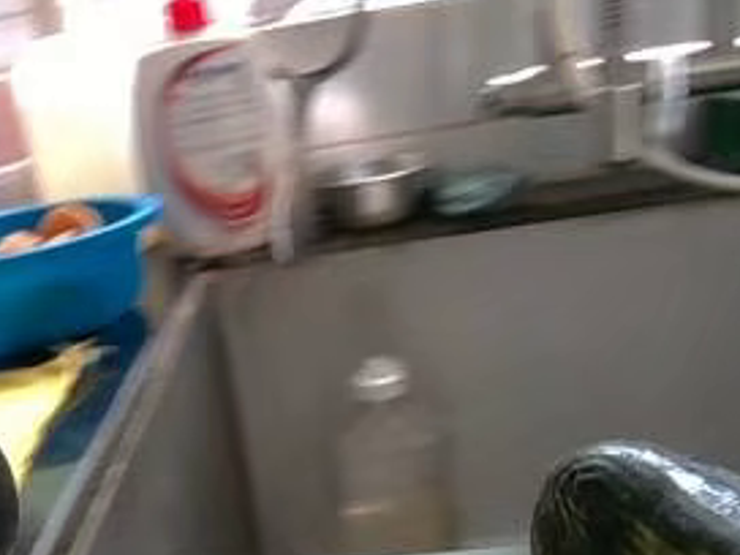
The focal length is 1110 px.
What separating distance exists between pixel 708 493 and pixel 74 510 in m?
0.30

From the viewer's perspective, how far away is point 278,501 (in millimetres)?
721

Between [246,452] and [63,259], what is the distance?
0.23 metres

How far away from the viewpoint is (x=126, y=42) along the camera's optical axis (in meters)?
0.68

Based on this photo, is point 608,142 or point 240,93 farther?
point 240,93

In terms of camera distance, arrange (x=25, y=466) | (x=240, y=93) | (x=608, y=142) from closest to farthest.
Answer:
(x=25, y=466), (x=608, y=142), (x=240, y=93)

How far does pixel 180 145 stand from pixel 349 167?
0.11 meters

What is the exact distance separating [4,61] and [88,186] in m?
0.10

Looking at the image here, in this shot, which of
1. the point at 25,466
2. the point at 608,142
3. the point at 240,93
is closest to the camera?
the point at 25,466

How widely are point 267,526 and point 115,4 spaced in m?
0.35

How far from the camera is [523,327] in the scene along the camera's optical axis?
2.330 ft

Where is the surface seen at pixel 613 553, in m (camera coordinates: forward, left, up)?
(0.091, -0.020, -0.023)

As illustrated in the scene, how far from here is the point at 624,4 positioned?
1.766 ft

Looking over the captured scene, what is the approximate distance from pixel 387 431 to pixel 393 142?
0.19 m

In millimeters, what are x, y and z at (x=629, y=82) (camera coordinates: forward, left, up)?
(533, -115, 87)

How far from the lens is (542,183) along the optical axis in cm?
70.9

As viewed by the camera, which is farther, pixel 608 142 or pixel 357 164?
pixel 357 164

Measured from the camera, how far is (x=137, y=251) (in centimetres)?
56.3

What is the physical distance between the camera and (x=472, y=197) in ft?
2.25

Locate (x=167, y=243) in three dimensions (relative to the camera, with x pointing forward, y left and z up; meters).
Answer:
(0.697, 0.130, 0.022)

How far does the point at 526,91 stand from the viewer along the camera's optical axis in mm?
682

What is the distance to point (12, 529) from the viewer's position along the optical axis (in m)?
0.10
